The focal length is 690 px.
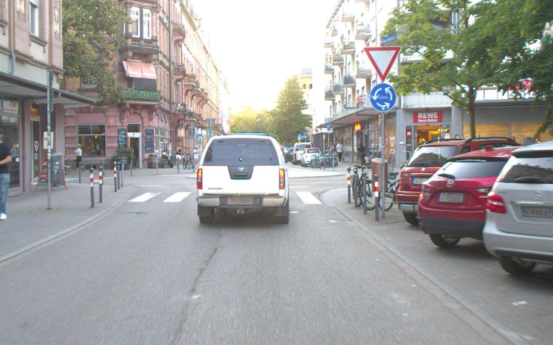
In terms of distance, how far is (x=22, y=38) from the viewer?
864 inches

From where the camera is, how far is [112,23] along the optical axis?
4273cm

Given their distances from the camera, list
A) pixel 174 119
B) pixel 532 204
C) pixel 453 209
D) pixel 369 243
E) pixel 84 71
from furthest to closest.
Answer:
pixel 174 119, pixel 84 71, pixel 369 243, pixel 453 209, pixel 532 204

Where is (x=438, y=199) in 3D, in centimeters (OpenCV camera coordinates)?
(235, 37, 1008)

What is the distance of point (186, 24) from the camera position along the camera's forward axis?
7616 centimetres

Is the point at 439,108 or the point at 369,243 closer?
the point at 369,243

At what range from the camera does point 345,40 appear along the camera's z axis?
58445 millimetres

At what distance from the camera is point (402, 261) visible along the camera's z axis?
9.43m

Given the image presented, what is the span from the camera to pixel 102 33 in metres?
47.8

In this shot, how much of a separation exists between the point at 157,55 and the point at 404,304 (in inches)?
1749

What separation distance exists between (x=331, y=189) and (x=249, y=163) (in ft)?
36.1

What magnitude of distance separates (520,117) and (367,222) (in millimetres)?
28530

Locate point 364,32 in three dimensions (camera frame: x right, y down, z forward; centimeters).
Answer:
(668, -1015, 5260)

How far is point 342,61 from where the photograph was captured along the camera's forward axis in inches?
2599

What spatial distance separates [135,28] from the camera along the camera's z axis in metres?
53.8

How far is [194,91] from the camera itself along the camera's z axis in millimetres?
79469

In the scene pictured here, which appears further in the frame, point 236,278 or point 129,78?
point 129,78

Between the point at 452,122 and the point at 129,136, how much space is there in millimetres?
22175

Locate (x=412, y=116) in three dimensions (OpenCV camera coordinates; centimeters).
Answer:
(844, -335, 4308)

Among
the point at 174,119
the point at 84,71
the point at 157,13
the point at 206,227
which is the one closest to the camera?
the point at 206,227

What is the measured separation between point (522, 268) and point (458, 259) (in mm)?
1273

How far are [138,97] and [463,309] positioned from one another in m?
43.5

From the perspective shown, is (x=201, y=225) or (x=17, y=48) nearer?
(x=201, y=225)
